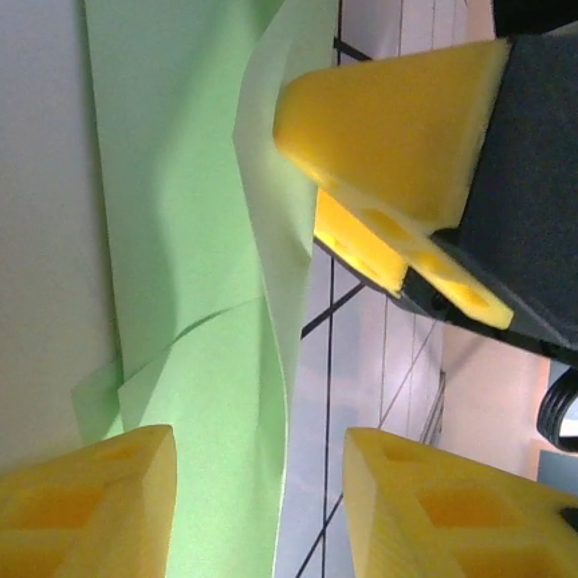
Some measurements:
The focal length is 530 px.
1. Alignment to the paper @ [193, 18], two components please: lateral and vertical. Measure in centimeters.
Just 1.3 cm to the left and 6.8 cm up.
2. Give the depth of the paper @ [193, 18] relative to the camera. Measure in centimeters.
Somewhere near 11.0 cm.
